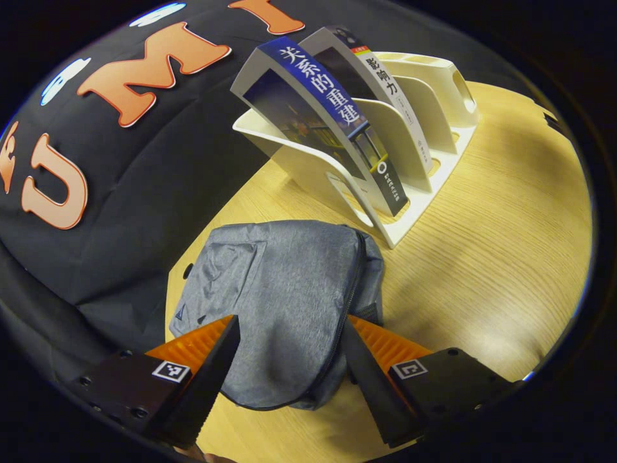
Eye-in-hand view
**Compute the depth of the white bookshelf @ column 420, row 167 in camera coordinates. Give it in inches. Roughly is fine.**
8 inches

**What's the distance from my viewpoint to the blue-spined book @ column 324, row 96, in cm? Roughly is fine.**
13 centimeters

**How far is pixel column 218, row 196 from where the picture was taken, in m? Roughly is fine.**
0.60 meters

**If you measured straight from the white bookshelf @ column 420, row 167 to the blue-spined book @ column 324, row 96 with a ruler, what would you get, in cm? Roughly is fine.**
14 centimeters

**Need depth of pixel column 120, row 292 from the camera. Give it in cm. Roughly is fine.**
52 centimeters

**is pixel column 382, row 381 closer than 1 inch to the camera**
Nope

